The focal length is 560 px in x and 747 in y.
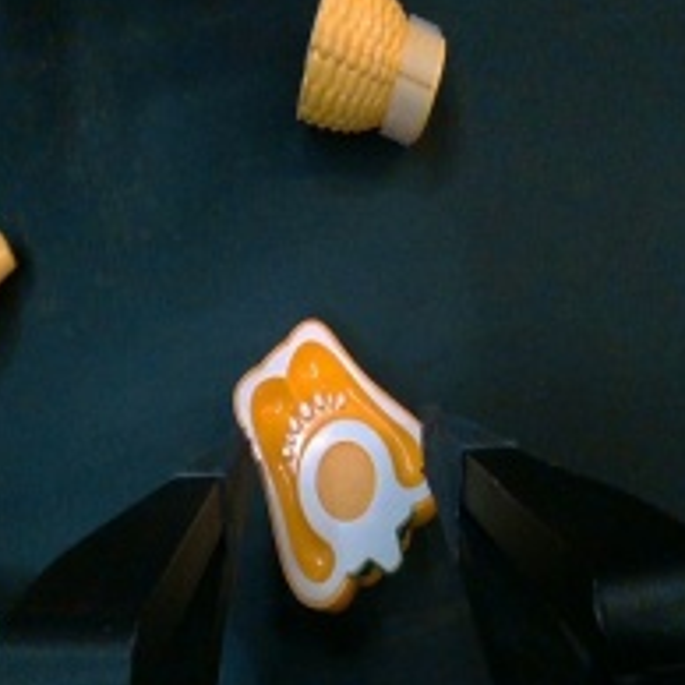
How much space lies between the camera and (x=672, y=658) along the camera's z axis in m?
0.072

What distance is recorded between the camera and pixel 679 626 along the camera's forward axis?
72 mm

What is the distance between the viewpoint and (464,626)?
0.563 ft

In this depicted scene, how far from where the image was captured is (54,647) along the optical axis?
0.223 ft

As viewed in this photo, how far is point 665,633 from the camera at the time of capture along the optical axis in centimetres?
7.2

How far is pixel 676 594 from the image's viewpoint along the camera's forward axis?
0.239ft
